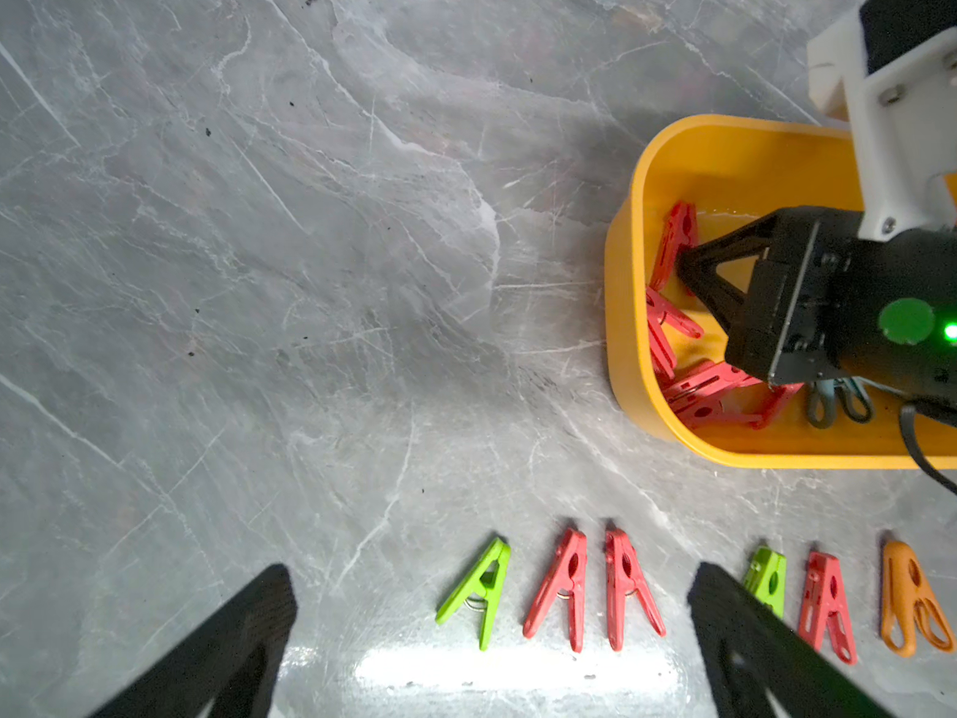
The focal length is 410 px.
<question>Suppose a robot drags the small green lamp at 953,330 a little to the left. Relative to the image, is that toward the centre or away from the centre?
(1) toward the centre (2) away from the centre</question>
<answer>1</answer>
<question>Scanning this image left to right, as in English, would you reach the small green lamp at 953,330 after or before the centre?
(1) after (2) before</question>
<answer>1</answer>
